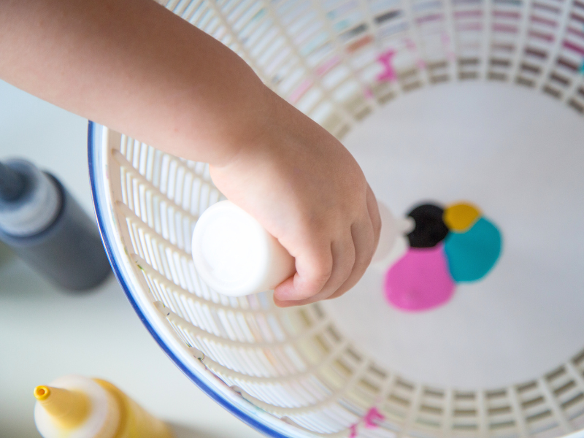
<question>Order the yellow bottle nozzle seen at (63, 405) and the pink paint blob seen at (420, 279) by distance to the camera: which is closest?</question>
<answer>Going with the yellow bottle nozzle.</answer>
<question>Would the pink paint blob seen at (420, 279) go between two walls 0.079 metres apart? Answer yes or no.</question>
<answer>yes</answer>
